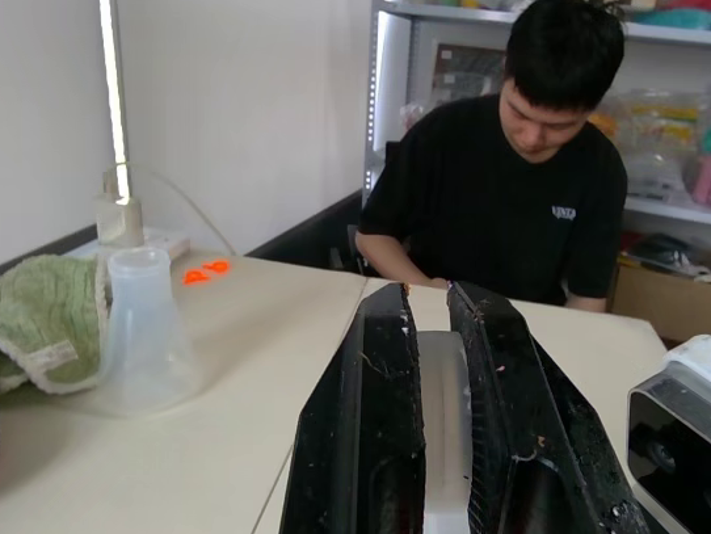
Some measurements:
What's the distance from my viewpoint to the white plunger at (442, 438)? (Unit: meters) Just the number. 0.078
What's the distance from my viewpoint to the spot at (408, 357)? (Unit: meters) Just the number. 0.072
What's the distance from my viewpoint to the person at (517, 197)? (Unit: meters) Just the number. 0.959
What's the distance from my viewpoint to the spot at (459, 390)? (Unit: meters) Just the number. 0.082
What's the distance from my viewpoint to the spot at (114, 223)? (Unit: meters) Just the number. 0.684
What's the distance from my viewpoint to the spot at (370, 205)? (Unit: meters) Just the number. 1.040
